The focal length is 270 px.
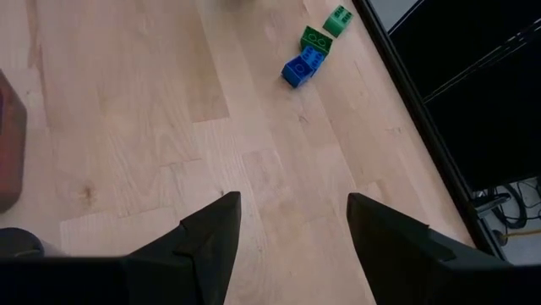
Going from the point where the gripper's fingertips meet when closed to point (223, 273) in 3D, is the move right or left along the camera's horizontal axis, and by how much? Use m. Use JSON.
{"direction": "left", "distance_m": 0.025}

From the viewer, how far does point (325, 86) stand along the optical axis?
416 millimetres

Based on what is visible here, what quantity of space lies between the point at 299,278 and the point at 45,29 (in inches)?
15.88

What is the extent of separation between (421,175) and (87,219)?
1.410 feet

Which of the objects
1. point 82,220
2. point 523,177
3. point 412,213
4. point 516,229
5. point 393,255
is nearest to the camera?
point 393,255

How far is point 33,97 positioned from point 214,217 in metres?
0.318

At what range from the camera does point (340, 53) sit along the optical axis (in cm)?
45.3

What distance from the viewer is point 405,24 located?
1574 mm

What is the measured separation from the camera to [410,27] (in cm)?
153.7

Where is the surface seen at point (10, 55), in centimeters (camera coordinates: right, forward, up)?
(-27.9, 29.0, 10.6)

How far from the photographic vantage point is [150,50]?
1.128ft

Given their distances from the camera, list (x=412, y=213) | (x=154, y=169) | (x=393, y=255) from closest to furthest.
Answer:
1. (x=393, y=255)
2. (x=154, y=169)
3. (x=412, y=213)

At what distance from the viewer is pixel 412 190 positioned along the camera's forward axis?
0.396m

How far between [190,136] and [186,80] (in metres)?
0.078

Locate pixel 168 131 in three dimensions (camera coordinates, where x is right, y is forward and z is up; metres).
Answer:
(-0.119, 0.314, 0.027)

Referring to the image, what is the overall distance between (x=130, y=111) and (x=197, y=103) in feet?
0.247

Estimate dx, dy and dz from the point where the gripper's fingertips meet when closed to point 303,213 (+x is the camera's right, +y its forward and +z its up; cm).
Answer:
(2.7, 22.0, -5.2)

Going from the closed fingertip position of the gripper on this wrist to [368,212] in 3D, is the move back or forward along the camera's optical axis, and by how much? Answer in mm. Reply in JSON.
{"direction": "back", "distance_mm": 20}

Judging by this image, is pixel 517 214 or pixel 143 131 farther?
pixel 517 214

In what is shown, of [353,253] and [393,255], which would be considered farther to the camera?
[353,253]

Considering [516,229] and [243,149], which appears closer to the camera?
[243,149]

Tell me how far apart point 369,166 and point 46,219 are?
1.228 ft

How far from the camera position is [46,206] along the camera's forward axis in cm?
25.1

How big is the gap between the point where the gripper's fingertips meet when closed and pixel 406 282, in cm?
4.8

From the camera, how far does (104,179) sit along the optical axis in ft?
0.902

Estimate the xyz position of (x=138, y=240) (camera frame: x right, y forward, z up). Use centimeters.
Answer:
(-13.0, 26.5, -8.3)

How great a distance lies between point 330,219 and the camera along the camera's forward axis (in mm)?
337
